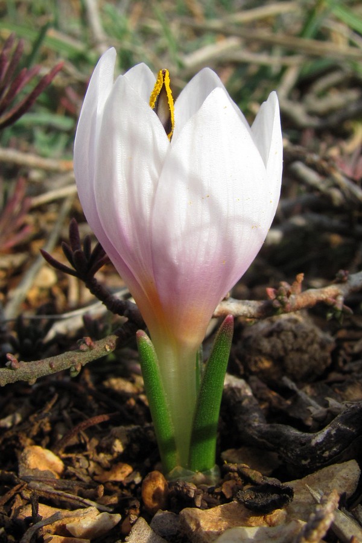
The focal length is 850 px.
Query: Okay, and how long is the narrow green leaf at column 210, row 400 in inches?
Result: 0.8 inches
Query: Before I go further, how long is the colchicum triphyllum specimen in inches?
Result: 1.8 inches
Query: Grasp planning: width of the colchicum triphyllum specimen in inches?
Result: 0.8 inches
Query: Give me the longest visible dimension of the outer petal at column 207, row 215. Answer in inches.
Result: 1.1 inches
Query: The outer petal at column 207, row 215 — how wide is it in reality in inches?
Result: 0.5 inches
